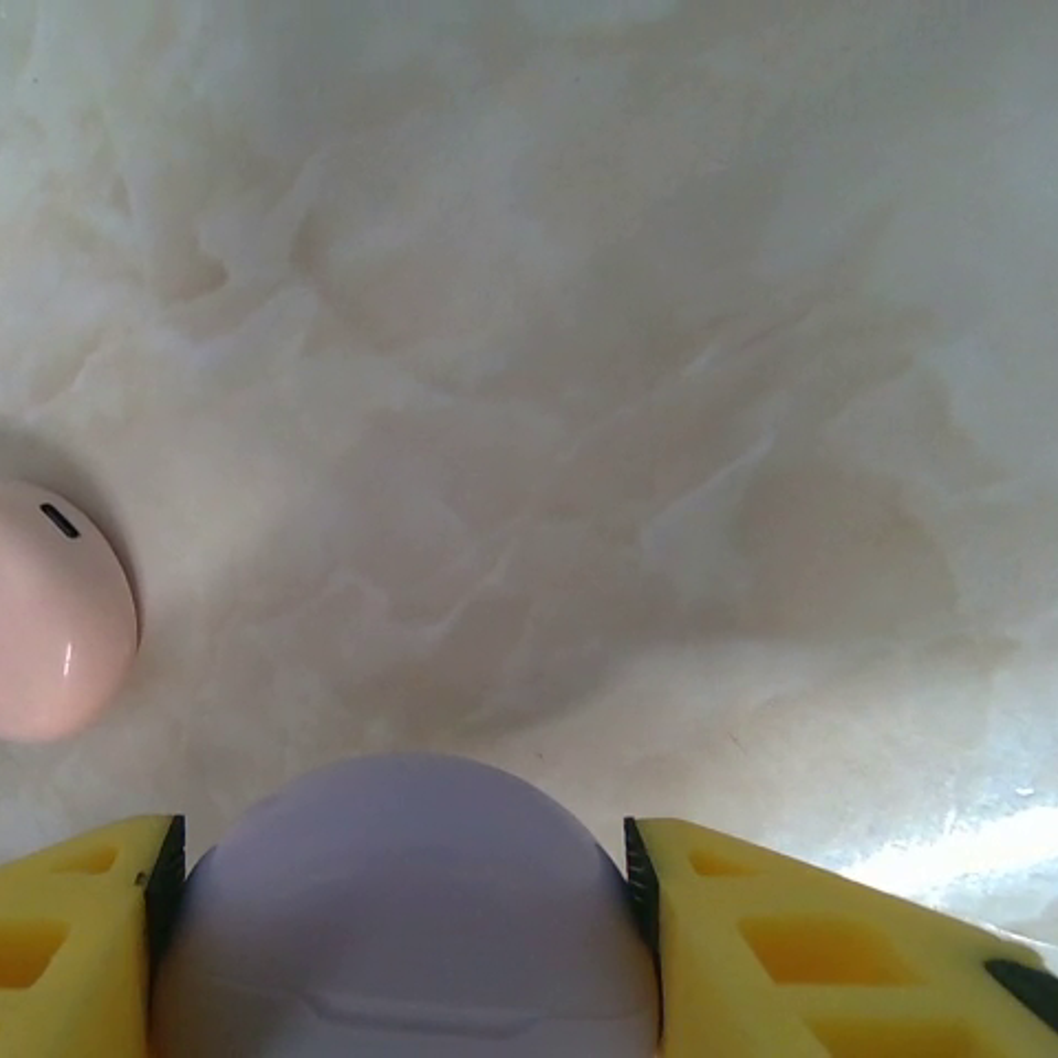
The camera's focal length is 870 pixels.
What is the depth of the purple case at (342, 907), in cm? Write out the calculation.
Real span ≈ 4.2 cm
Endpoints: (184, 907), (629, 907)
Span in pixels = 629 - 184 = 445 px
Depth = focal length * real span / span in pixels = 870 * 4.2 / 445 = 8.2 cm
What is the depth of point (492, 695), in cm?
13.1
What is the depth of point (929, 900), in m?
0.11
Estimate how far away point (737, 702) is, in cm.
11.4
